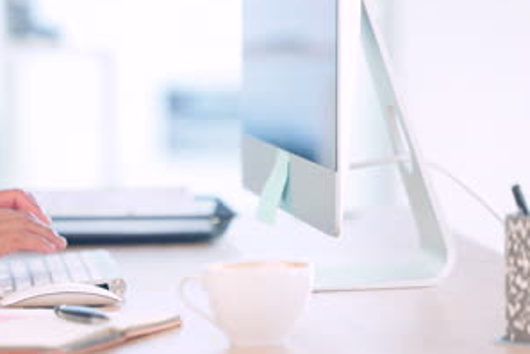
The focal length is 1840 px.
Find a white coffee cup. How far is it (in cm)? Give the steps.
Position in the image: (254, 299)
Edges: (182, 301), (309, 295)
Size in pixels = √((309 - 182)² + (301 - 295)²) = 127 px
Physical size ≈ 10.2 cm
Distance = focal length × physical size / size in pixels = 1840 × 10.2 / 127 = 147.8 cm
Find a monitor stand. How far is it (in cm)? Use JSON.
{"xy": [416, 195], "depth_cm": 182.8}
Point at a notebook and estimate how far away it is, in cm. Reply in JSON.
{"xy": [6, 333], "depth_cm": 150.5}
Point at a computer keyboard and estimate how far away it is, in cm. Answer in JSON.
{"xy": [54, 270], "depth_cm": 187.2}
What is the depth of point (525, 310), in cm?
146.9
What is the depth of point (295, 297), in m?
1.49
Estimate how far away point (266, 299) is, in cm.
148.2
